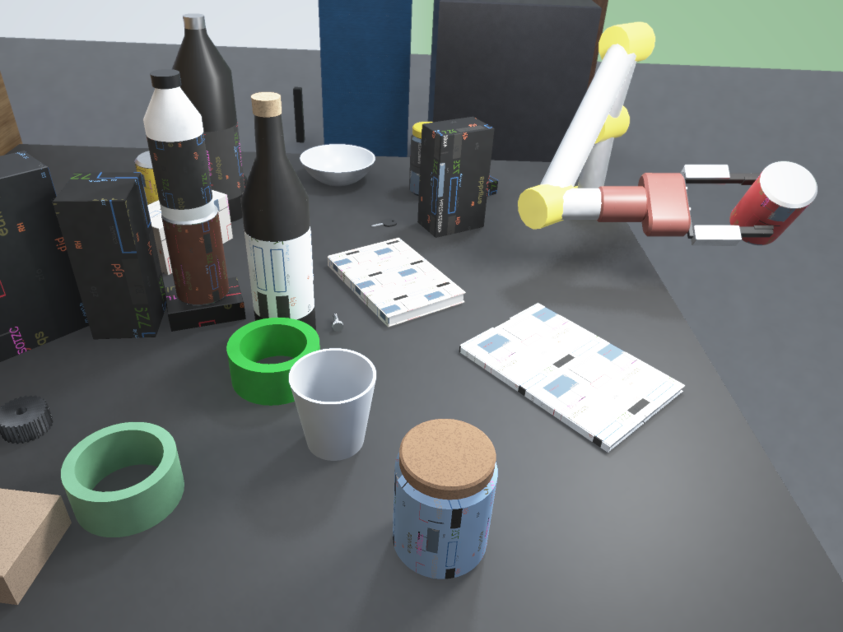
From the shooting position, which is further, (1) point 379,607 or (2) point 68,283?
(2) point 68,283

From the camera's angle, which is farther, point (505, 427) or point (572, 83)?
point (572, 83)

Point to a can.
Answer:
(197,259)

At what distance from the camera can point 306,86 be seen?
4.193m

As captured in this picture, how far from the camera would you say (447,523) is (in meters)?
0.527

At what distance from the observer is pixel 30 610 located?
536 millimetres

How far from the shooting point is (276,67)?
4.524 meters

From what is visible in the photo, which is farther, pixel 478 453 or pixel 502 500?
pixel 502 500

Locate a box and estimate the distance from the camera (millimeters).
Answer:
(205, 313), 853 millimeters

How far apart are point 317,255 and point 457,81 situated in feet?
3.708

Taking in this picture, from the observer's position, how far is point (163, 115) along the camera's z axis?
712 mm

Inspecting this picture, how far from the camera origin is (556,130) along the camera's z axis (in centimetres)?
203.9

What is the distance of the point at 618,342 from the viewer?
0.873 meters

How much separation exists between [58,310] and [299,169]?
59.9cm

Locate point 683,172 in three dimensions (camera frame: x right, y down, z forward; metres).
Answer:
(0.376, -0.206, 0.954)

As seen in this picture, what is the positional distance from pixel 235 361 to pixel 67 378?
0.209m

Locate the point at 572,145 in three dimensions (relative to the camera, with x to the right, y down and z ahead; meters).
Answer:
(0.216, -0.244, 0.949)

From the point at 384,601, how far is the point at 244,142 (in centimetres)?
313.2

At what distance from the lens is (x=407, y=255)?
1005 millimetres
